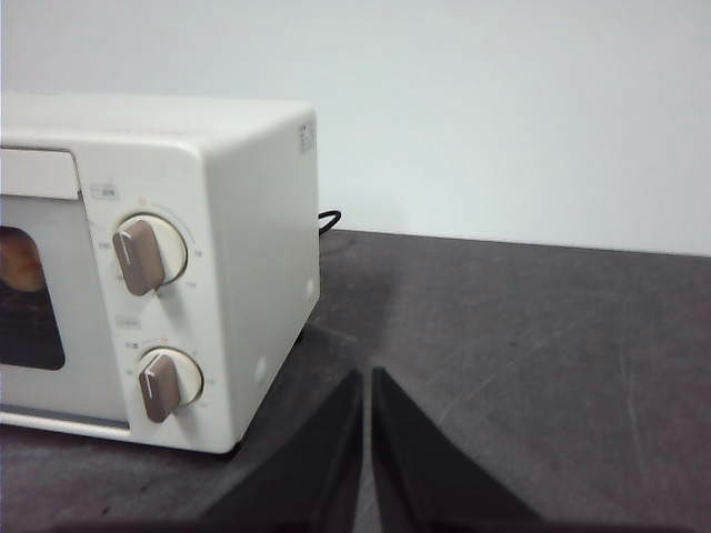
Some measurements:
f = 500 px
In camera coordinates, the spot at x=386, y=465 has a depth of 9.8 cm.
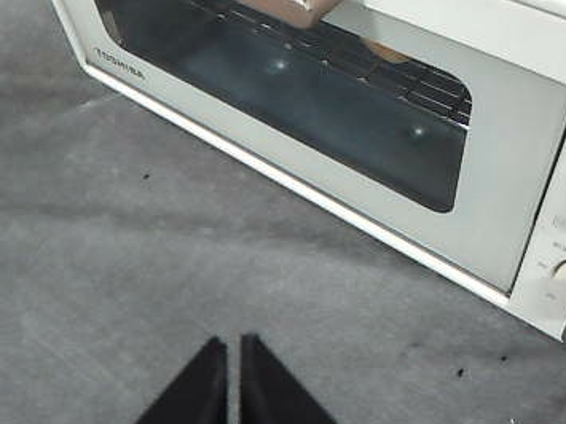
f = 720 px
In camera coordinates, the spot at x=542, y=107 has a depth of 24.6 cm.
